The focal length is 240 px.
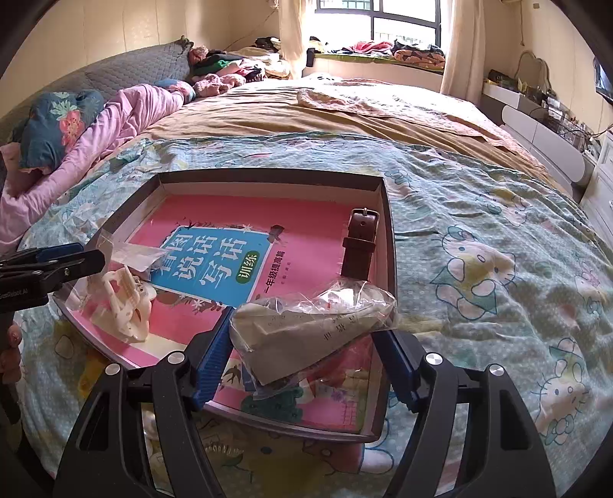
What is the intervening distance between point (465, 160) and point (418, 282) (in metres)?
0.332

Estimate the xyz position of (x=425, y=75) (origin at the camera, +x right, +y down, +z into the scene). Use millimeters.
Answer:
(1293, -1871, 1716)

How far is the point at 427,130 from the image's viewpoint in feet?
1.503

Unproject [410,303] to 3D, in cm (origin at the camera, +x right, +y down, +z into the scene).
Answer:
(8.2, 4.0, 16.5)

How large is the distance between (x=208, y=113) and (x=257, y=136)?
1.524ft

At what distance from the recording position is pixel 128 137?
685mm

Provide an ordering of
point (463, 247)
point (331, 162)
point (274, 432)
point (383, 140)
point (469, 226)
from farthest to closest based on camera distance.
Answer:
1. point (383, 140)
2. point (331, 162)
3. point (469, 226)
4. point (463, 247)
5. point (274, 432)

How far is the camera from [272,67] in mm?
1680

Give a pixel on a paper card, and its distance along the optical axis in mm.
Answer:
(314, 321), 96 mm

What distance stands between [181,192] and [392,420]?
0.343 metres

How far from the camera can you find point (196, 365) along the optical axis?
0.226 ft

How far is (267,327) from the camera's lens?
97mm

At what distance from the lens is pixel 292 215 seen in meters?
0.243

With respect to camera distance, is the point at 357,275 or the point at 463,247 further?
the point at 463,247

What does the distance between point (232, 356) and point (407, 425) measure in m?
0.122

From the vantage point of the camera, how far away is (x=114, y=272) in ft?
0.547

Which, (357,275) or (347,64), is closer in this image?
(357,275)

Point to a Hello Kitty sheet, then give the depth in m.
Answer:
[478, 268], 0.168 m

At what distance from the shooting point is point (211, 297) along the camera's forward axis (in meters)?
0.176

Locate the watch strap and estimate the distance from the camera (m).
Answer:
[360,241], 0.123 m
